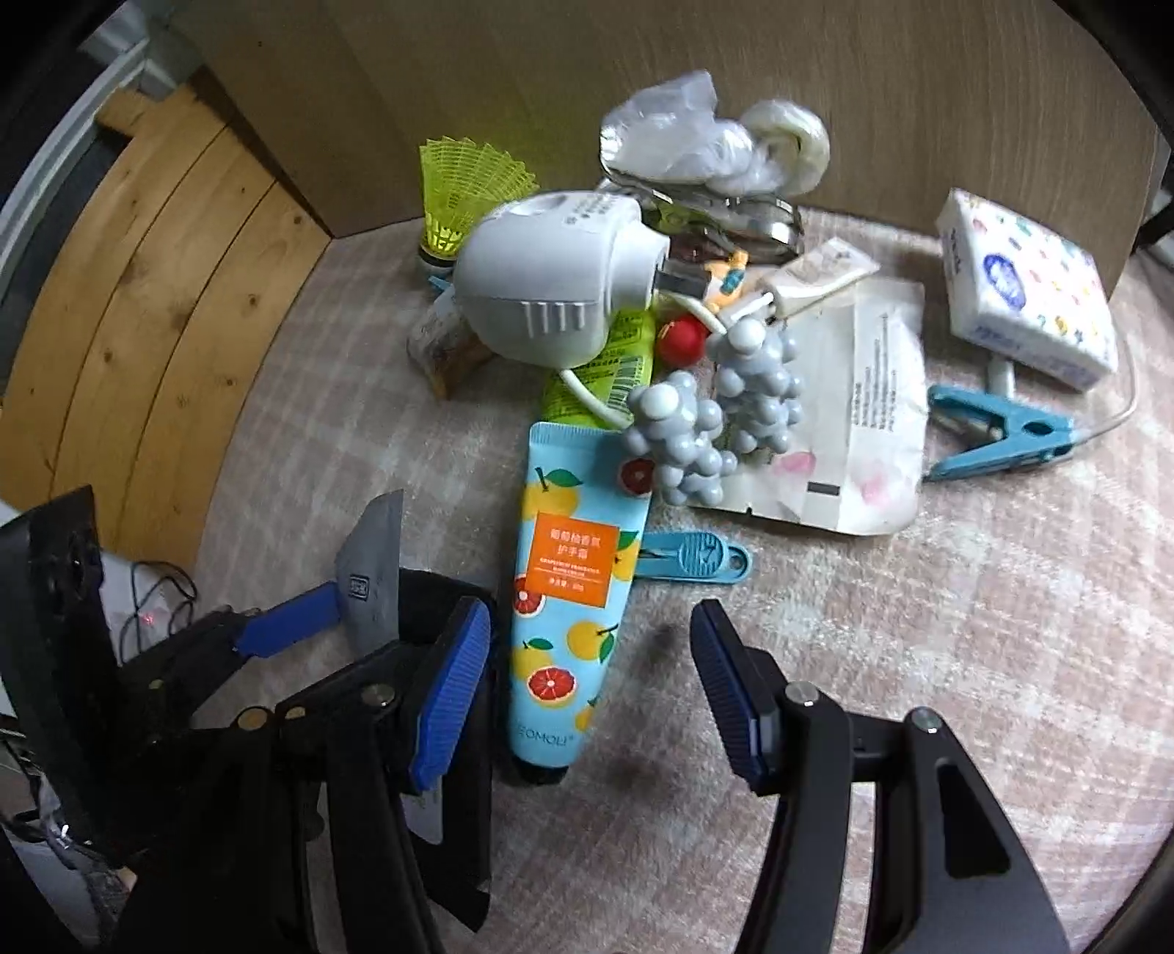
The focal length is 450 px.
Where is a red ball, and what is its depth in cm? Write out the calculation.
Position in the image: (682, 339)
Opposite edges: (664, 325), (699, 360)
Size in the image = √((699 − 664)² + (360 − 325)²) = 49 px
Real size ≈ 1.6 cm
Distance = focal length × real size ÷ size in the image = 450 × 1.6 ÷ 49 = 14.7 cm
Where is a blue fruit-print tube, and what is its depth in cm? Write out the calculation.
Position in the image: (585, 498)
Opposite edges: (514, 598), (623, 610)
Size in the image = √((623 − 514)² + (610 − 598)²) = 110 px
Real size ≈ 3.1 cm
Distance = focal length × real size ÷ size in the image = 450 × 3.1 ÷ 110 = 12.7 cm
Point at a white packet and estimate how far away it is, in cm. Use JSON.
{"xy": [850, 468], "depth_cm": 11.7}
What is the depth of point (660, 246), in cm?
12.1
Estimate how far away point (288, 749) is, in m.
0.056
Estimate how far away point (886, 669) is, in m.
0.105
